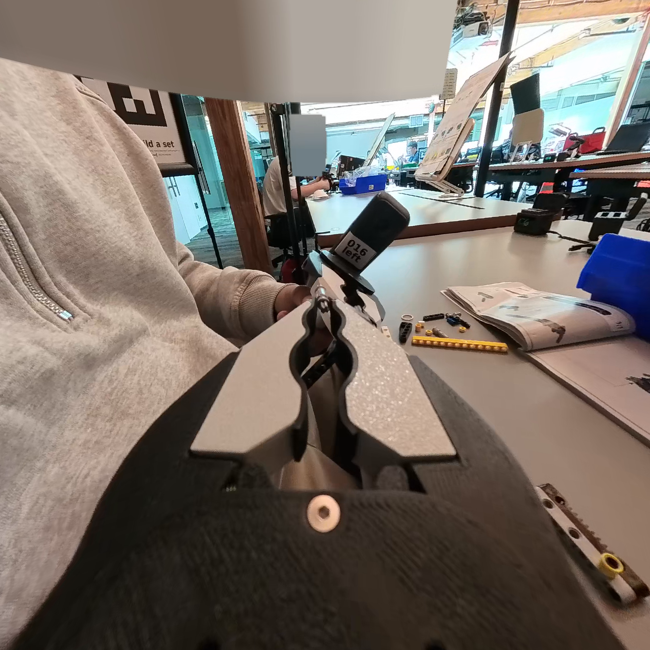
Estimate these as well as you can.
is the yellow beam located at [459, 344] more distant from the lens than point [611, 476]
Yes.
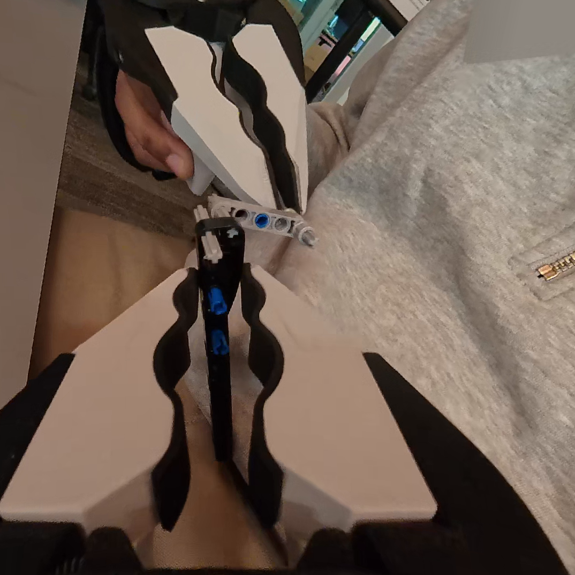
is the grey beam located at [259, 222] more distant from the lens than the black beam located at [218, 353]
Yes.
